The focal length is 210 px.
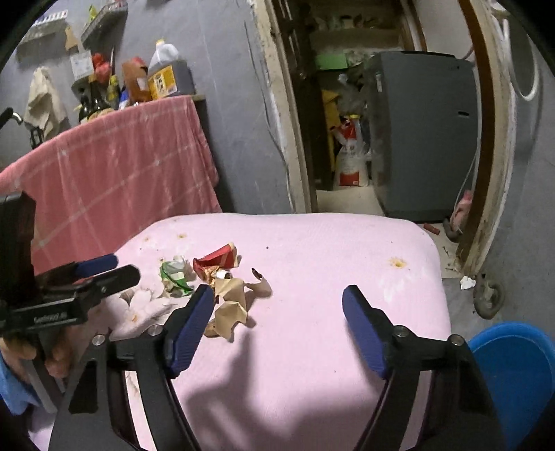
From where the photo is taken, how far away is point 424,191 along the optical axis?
833mm

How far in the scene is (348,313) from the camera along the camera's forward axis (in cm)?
10.3

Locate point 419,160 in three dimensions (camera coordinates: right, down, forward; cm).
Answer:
(64.6, -32.1, 75.7)

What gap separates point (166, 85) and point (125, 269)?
591 millimetres

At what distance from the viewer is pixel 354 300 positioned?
97mm

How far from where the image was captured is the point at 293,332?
0.142m

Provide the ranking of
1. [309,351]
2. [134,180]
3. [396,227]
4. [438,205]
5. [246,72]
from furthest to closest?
1. [438,205]
2. [246,72]
3. [134,180]
4. [396,227]
5. [309,351]

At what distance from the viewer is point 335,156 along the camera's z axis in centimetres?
142.0

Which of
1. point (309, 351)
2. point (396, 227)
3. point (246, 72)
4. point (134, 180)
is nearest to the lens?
point (309, 351)

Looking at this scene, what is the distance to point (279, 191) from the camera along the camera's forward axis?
2.199 feet

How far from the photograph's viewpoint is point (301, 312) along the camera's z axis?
15.6cm

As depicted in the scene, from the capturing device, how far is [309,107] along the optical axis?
1.180 meters

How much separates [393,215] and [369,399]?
1.040 m

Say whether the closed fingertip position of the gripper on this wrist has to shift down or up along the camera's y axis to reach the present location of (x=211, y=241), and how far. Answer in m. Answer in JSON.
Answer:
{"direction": "up", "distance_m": 0.024}

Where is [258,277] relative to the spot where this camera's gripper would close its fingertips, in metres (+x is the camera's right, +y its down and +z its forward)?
(-0.016, 0.002, 0.051)

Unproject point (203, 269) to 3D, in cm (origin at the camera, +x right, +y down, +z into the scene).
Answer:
(-6.9, 3.6, 19.6)

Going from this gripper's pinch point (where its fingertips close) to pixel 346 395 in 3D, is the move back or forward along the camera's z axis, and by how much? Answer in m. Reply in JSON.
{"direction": "back", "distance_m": 0.037}

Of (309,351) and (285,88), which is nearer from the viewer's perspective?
(309,351)

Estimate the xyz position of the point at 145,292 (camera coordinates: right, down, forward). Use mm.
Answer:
(-149, 70, 205)

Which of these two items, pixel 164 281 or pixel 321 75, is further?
pixel 321 75

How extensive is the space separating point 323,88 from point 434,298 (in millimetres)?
1546

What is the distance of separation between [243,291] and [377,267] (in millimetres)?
117

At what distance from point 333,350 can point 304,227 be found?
0.513 ft

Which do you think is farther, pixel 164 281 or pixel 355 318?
pixel 164 281

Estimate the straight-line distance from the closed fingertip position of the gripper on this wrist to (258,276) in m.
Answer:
0.052

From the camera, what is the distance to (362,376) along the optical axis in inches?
3.95

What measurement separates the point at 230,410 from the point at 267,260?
0.487ft
